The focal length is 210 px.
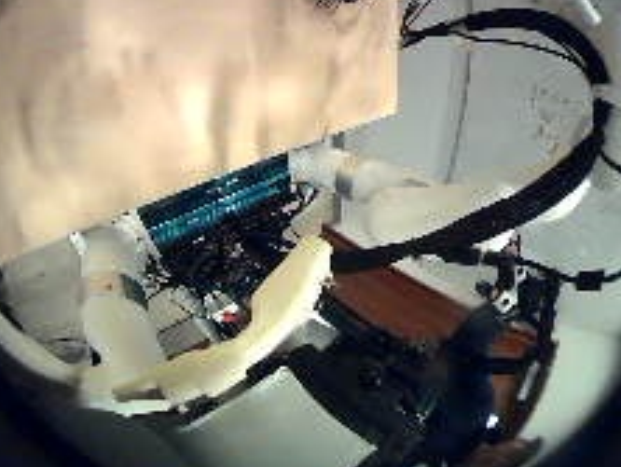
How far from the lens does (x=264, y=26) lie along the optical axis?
8.35 inches

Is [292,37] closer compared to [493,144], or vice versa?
[292,37]

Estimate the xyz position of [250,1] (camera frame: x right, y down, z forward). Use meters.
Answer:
(-0.097, -0.320, 0.173)

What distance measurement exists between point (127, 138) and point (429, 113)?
3.951 feet

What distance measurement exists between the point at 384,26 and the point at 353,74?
0.206m

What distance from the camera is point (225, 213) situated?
433 millimetres

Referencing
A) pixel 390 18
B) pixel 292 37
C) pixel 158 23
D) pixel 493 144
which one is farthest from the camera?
pixel 493 144

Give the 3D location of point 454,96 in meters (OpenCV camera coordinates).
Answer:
(0.716, -0.592, 0.737)

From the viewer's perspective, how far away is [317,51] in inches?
11.69

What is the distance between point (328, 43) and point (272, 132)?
22.2cm

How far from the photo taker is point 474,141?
2.642ft

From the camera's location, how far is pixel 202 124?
0.258 meters

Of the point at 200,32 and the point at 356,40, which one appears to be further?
the point at 356,40

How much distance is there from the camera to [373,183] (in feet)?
1.155

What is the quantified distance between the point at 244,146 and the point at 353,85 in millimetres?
310

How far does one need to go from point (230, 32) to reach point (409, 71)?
1037 mm

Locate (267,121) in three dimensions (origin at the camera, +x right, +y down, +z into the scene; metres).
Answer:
(-0.078, -0.186, 0.324)

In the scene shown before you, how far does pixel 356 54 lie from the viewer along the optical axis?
1.180ft

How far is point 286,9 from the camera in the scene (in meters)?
0.210

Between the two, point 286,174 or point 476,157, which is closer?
point 286,174

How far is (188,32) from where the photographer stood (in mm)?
162

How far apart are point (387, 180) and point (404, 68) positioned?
95.2 centimetres

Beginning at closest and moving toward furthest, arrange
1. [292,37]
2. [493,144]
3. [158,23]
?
[158,23]
[292,37]
[493,144]
